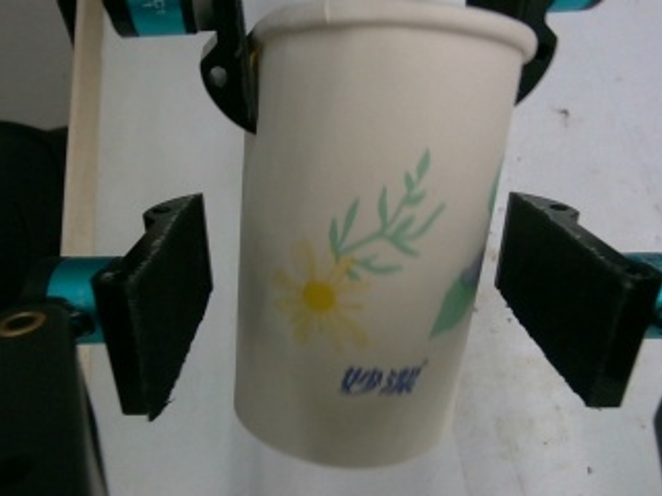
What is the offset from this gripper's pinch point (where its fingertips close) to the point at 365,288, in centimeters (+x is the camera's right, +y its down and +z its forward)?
(0.0, 0.0, -4.2)

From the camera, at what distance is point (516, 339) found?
20.9 centimetres

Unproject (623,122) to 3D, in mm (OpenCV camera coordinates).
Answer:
(179, -77, 279)

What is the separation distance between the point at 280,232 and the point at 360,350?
23 mm

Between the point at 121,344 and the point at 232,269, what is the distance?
128 millimetres

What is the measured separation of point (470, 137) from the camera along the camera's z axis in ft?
0.232

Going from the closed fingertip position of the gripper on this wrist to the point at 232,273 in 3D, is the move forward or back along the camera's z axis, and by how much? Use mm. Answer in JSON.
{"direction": "forward", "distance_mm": 83}

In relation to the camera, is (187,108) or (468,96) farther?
(187,108)

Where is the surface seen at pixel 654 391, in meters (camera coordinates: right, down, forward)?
(0.151, 0.067, 0.212)

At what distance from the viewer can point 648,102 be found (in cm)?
29.1

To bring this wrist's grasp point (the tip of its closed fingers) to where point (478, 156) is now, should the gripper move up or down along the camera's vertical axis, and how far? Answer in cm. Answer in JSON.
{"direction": "up", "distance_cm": 2.1}

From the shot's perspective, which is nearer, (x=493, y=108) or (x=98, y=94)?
(x=493, y=108)

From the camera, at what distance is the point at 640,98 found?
291 mm

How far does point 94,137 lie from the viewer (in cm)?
20.9

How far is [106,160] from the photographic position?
205mm

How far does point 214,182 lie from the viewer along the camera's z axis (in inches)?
8.31

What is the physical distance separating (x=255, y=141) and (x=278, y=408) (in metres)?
0.050

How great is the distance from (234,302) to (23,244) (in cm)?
17.3

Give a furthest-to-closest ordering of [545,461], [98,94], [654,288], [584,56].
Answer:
[584,56] → [98,94] → [545,461] → [654,288]

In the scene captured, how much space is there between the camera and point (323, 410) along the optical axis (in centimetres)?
7.8

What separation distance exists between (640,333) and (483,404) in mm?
138

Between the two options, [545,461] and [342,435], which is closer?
[342,435]

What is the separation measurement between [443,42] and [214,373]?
15.2cm

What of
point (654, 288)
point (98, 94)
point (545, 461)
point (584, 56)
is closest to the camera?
point (654, 288)

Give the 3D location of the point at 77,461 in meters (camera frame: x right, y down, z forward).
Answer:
(-0.027, 0.023, 0.047)

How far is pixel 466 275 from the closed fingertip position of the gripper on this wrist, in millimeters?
38

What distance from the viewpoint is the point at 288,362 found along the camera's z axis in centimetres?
7.8
